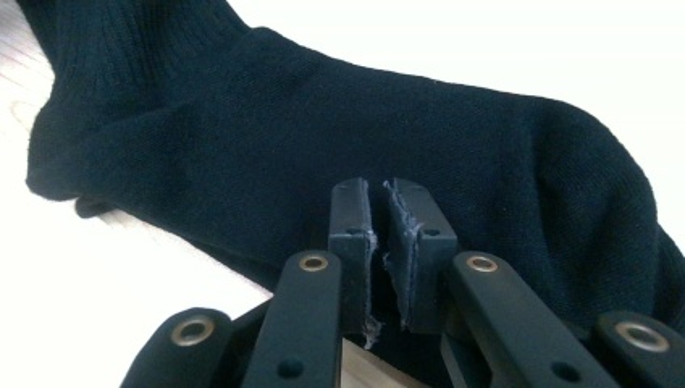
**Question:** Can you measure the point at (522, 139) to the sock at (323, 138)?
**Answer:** approx. 6 cm

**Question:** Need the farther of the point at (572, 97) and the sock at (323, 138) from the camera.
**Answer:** the point at (572, 97)

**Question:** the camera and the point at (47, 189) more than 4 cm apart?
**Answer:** yes

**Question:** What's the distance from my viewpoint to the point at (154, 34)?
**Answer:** approx. 12 cm

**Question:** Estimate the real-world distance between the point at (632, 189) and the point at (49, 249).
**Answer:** approx. 18 cm

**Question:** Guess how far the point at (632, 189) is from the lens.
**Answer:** approx. 9 cm

